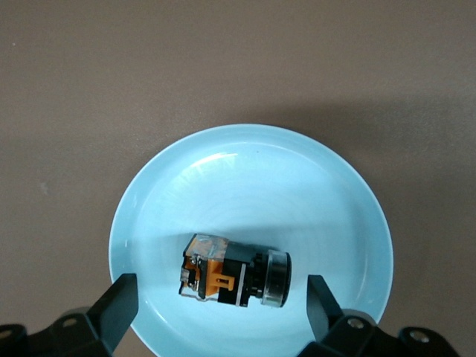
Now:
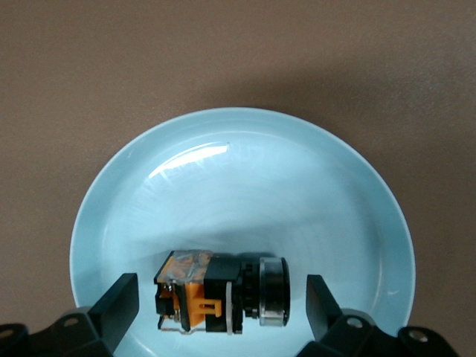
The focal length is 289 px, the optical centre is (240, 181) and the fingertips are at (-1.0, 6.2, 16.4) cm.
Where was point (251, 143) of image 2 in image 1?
[276, 155]
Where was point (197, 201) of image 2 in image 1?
[223, 196]
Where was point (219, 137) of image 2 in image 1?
[250, 146]
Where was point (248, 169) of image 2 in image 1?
[269, 176]
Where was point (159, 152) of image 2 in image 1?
[198, 151]
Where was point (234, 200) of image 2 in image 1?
[253, 199]
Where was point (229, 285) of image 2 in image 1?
[243, 266]
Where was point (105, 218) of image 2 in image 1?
[144, 198]
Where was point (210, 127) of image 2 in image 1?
[243, 137]
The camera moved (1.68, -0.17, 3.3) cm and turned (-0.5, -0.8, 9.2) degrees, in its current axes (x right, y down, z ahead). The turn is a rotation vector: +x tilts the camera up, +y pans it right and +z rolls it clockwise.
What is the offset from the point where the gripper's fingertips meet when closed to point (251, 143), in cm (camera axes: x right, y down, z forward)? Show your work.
In image 1: (276, 155)
Lens distortion: small
Without the rotation = (276, 155) rotated by (0.5, 0.8, -9.2) degrees = (275, 147)
Disparity in x = 275 − 251 = 24 px
Pixels from centre = 275 − 240 = 35 px
Depth = (focal length × move right − pixels from centre × move ahead) ÷ disparity = (289 × 1.68 − 35 × 3.3) ÷ 24 = (485.52 − 115.5) ÷ 24 = 370.02 ÷ 24 = 15.4 cm
Right of the camera = (x − centre x) × depth ÷ focal length = (251 − 240) × 15.4 ÷ 289 = 0.6 cm
Down from the camera = (y − centre y) × depth ÷ focal length = (143 − 181) × 15.4 ÷ 289 = -2.0 cm
Offset = (right, down, depth) − fingertips = (0.6, -2.0, 15.4) − (-1.0, 6.2, 16.4) = (1.6, -8.2, -1.0) cm
Would closing now pinch that exact spot? no
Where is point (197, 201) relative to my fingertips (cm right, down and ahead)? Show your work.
In image 1: (223, 196)
Lens distortion: small
Without the rotation = (223, 196) rotated by (0.5, 0.8, -9.2) degrees = (229, 196)
Disparity in x = 229 − 197 = 32 px
Pixels from centre = 229 − 240 = -11 px
Depth = (focal length × move right − pixels from centre × move ahead) ÷ disparity = (289 × 1.68 − (-11) × 3.3) ÷ 32 = (485.52 − (-36.3)) ÷ 32 = 521.82 ÷ 32 = 16.3 cm
Right of the camera = (x − centre x) × depth ÷ focal length = (197 − 240) × 16.3 ÷ 289 = -2.4 cm
Down from the camera = (y − centre y) × depth ÷ focal length = (201 − 181) × 16.3 ÷ 289 = 1.1 cm
Offset = (right, down, depth) − fingertips = (-2.4, 1.1, 16.3) − (-1.0, 6.2, 16.4) = (-1.4, -5.1, -0.1) cm
Would closing now pinch that exact spot? no
